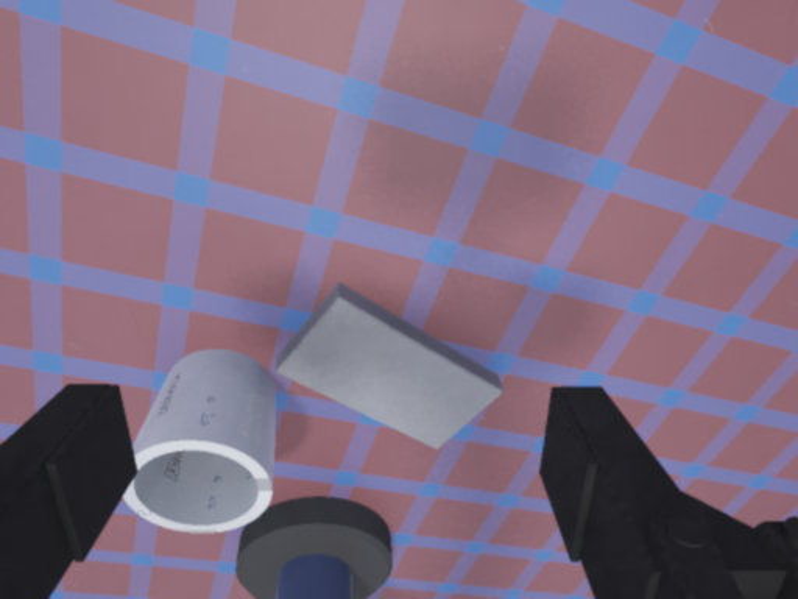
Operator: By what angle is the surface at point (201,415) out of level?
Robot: Roughly 87 degrees.
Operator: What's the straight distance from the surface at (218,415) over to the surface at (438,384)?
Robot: Roughly 9.6 centimeters.
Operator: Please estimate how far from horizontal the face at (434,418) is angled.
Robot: Roughly 0 degrees.
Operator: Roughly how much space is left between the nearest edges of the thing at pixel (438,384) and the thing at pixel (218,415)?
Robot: Roughly 0.9 centimeters.
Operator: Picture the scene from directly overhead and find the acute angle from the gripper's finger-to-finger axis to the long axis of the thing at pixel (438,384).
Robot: Roughly 37 degrees.
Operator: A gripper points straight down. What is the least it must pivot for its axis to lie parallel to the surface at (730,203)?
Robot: Roughly 90 degrees.
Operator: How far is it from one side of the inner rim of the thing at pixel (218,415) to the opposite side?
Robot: Roughly 4.6 centimeters.
